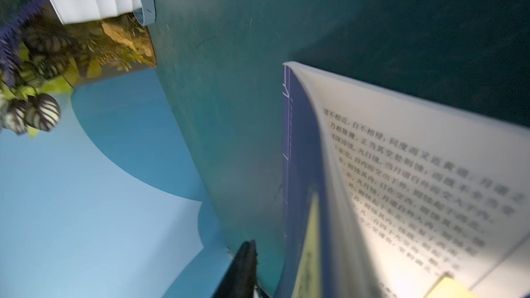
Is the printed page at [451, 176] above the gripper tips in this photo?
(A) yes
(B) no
(A)
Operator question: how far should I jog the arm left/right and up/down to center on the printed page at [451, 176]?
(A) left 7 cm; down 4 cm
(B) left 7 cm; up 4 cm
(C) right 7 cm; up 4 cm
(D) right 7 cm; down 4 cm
(C)
